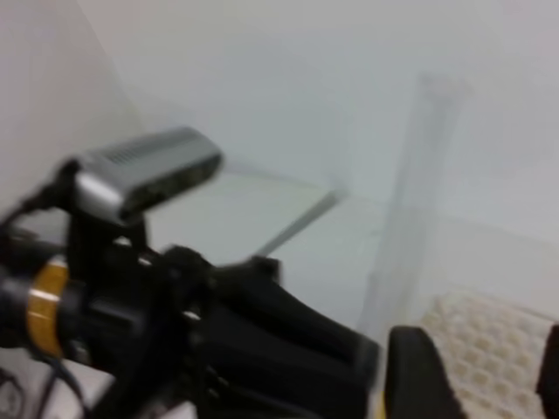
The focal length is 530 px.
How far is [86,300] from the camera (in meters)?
0.258

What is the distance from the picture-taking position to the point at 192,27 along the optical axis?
3.358 ft

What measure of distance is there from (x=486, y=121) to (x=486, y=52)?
3.41 inches

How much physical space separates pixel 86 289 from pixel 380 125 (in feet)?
1.989

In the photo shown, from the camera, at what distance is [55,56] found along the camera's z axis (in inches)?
53.42

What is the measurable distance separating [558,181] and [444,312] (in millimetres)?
207

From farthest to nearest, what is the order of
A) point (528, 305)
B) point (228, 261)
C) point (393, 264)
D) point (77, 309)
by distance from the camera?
point (228, 261) > point (393, 264) > point (528, 305) > point (77, 309)

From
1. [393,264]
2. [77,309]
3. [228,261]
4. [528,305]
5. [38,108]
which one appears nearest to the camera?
[77,309]

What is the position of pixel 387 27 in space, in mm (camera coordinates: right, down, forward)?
(146, -246, 666)

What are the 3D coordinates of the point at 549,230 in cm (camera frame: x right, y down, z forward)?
(34.4, 0.7, 65.9)

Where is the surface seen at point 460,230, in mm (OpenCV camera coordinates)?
(269, 7, 753)

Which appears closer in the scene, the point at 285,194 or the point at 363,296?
the point at 363,296

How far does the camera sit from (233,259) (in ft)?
2.973

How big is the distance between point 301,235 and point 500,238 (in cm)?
31.9

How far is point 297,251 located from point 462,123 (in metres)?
0.329

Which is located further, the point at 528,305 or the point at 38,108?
the point at 38,108

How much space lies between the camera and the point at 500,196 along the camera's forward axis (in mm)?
687

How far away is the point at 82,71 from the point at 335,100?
2.812ft

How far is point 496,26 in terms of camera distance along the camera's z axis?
556 millimetres

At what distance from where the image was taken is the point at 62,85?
4.545 feet

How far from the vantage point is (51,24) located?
1333 millimetres

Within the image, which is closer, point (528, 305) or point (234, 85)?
point (528, 305)

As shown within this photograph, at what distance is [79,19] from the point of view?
137.1cm
